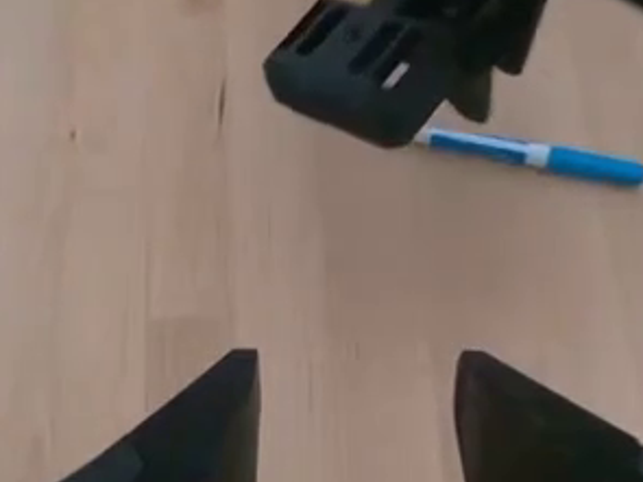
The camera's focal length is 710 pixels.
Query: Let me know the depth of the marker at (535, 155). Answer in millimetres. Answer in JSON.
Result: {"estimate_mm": 364}
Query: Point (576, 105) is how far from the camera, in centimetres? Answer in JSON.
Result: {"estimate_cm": 38.1}
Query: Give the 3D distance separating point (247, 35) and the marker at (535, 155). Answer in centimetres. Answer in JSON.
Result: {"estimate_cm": 17.6}
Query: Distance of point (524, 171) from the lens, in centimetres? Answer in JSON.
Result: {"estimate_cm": 37.0}
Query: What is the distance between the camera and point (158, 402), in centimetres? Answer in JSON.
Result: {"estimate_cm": 34.3}
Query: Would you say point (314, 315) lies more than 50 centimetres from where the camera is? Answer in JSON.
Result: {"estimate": false}
